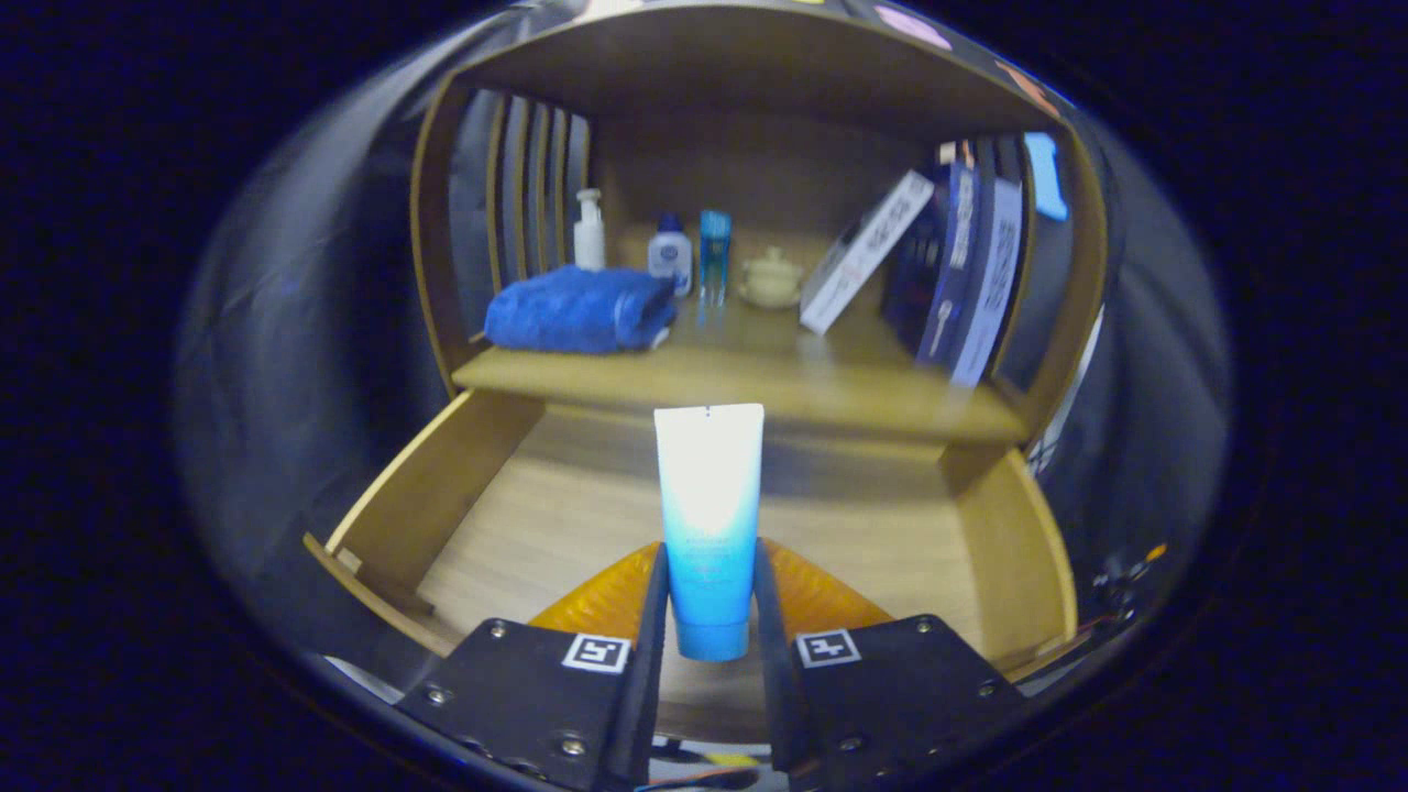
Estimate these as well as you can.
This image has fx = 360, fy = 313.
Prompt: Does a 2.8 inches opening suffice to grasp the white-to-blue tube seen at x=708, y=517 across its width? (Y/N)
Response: Y

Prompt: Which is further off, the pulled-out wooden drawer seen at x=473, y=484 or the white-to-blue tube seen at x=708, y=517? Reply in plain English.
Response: Between the pulled-out wooden drawer seen at x=473, y=484 and the white-to-blue tube seen at x=708, y=517, the object deeper in the scene is the pulled-out wooden drawer.

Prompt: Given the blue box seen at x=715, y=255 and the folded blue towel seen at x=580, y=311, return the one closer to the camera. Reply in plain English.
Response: Looking at the blue box seen at x=715, y=255 and the folded blue towel seen at x=580, y=311, what sits nearer the lens is the folded blue towel.

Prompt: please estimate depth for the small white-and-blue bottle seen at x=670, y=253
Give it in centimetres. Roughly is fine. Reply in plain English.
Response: The z-distance from the camera to the small white-and-blue bottle seen at x=670, y=253 is 42 centimetres.

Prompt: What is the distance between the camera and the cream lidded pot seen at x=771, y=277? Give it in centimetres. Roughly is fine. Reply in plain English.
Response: The camera is separated from the cream lidded pot seen at x=771, y=277 by 40 centimetres.

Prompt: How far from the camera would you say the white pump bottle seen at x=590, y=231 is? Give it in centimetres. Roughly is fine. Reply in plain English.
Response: The range from the camera to the white pump bottle seen at x=590, y=231 is 39 centimetres.

